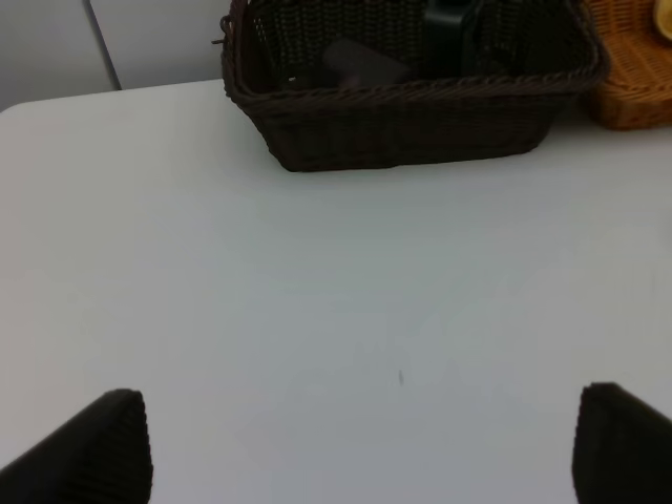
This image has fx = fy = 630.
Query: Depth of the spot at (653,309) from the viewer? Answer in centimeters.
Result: 46.2
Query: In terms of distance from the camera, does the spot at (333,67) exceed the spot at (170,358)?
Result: Yes
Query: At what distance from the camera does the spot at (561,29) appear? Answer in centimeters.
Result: 55.5
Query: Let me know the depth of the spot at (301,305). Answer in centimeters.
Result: 46.5
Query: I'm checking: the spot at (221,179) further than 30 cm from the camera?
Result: Yes
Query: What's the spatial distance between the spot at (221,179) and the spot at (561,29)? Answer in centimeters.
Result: 32.1
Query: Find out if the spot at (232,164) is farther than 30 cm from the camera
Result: Yes
